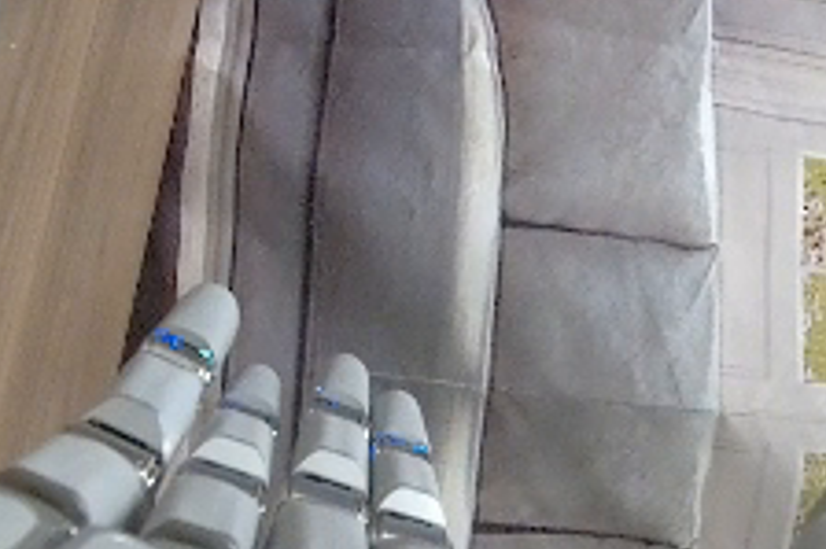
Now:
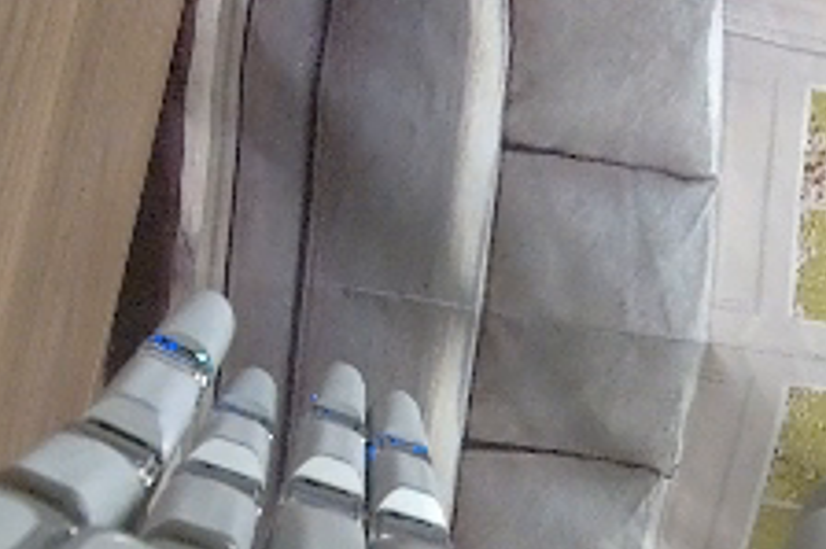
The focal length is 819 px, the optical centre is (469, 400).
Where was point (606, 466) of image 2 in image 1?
[622, 543]
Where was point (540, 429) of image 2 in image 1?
[553, 507]
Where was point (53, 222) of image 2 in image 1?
[49, 317]
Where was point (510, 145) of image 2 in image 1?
[510, 221]
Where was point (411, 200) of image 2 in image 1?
[412, 281]
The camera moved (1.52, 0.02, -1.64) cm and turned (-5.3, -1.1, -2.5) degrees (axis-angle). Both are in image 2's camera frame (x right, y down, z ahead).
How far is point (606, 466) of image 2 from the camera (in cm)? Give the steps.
Match in image 1: (622, 543)
Lens distortion: small, but non-square pixels can throw off triangulation
Depth ≈ 58.0 cm
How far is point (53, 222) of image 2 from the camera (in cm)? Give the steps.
Match in image 1: (49, 317)
Lens distortion: small, but non-square pixels can throw off triangulation
Depth ≈ 38.3 cm
